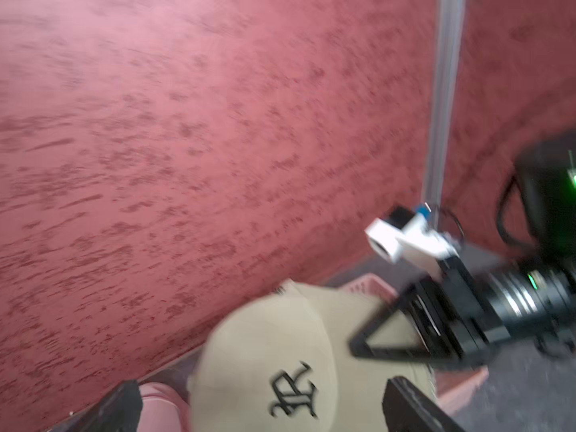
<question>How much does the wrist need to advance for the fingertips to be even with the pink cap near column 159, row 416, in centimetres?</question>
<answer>Roughly 20.3 centimetres.</answer>
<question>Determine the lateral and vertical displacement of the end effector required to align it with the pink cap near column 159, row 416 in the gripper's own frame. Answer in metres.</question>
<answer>The gripper should go 0.164 metres to the left and 0.344 metres down.</answer>
